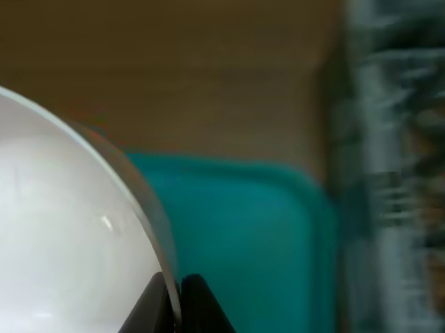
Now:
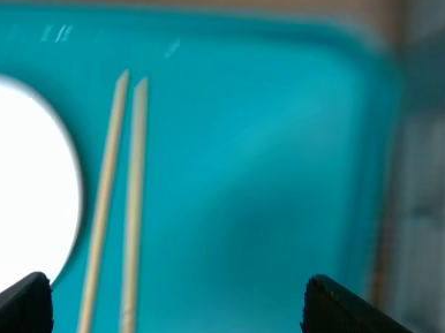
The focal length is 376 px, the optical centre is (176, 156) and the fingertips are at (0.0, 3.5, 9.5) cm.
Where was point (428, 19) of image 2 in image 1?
[346, 170]
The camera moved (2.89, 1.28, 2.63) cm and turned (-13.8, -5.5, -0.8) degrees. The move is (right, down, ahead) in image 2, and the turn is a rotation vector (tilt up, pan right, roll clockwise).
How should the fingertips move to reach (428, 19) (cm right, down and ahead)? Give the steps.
In image 1: (346, 170)
Lens distortion: too large to triangulate
Depth ~ 23.3 cm
Right of the camera ~ 15.8 cm
Down from the camera ~ -8.6 cm
Offset = (right, down, depth) - fingertips = (15.8, -8.6, 23.3) - (0.0, 3.5, 9.5) = (15.8, -12.1, 13.8) cm
If I closed now, would that point be between the fingertips? no
